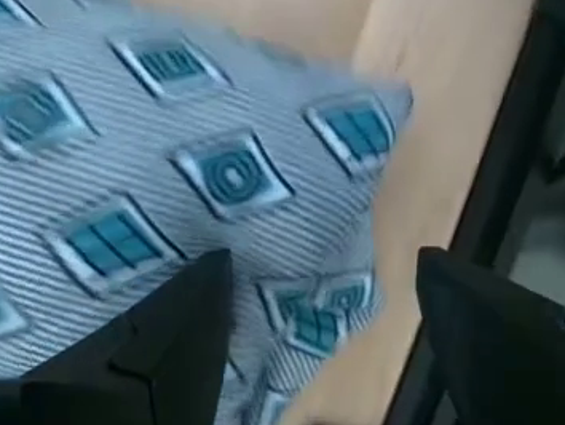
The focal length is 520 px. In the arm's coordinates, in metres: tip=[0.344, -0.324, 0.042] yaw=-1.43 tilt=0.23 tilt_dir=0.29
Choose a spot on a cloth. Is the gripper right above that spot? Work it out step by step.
Cloth: at (363, 130)
Spot straight below the gripper: (325, 256)
Error right in the picture ~ 0.009 m
Error up in the picture ~ 0.028 m
Picture right, in the arm's axes = (cos(yaw), sin(yaw)) = (cos(-1.43), sin(-1.43)) = (0.140, -0.990)
Picture up, in the arm's axes = (-sin(yaw), cos(yaw)) = (0.990, 0.140)
Move = error right * picture right + error up * picture up = 0.009 * (0.140, -0.990) + 0.028 * (0.990, 0.140) = (0.029, -0.005) m
Target = tip + move = (0.344, -0.324) + (0.029, -0.005) = (0.373, -0.329) m
Distance to move = sqrt(0.029**2 + (-0.005)**2) = 0.029 m
Lined up (within 0.02 m)? 0.029 >= 0.02, so no
